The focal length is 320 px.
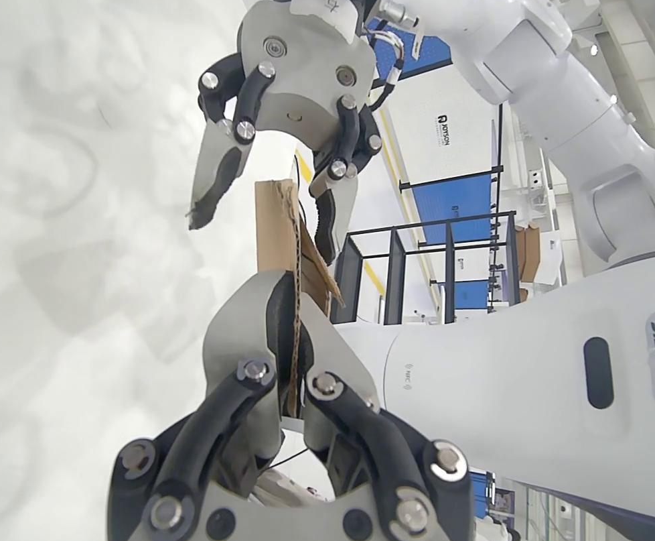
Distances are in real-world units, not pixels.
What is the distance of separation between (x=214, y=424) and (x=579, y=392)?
1.261 feet

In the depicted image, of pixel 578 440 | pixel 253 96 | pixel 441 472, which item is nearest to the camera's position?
pixel 441 472

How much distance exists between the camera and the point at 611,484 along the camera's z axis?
28.3cm

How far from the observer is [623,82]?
4.10m

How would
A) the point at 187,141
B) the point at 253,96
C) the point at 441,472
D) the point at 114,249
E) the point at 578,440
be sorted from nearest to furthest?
the point at 441,472 → the point at 253,96 → the point at 114,249 → the point at 578,440 → the point at 187,141

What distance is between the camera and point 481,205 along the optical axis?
13.235ft

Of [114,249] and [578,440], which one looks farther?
[578,440]

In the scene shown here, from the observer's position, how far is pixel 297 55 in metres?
0.16

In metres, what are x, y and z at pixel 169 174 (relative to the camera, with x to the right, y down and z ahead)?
(-0.172, -0.105, 0.341)

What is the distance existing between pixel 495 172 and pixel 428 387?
152.63 inches

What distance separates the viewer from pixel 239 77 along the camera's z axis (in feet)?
0.52

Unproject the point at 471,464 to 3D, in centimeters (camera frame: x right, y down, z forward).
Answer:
(20.0, 26.6, 43.1)

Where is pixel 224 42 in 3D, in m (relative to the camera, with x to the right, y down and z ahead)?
(-0.142, -0.315, 0.445)

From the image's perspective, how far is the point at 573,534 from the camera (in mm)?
3911

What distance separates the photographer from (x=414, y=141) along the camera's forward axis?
3.65 m

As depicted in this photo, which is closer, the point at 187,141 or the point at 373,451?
the point at 373,451

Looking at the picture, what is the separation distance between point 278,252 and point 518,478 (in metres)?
0.43

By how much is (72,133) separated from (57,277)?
0.392 ft

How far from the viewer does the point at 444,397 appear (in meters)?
0.44

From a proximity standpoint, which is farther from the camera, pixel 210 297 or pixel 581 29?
pixel 581 29

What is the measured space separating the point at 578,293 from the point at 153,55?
0.53 meters

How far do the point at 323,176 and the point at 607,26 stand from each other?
6.09m

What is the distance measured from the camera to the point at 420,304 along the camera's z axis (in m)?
4.31
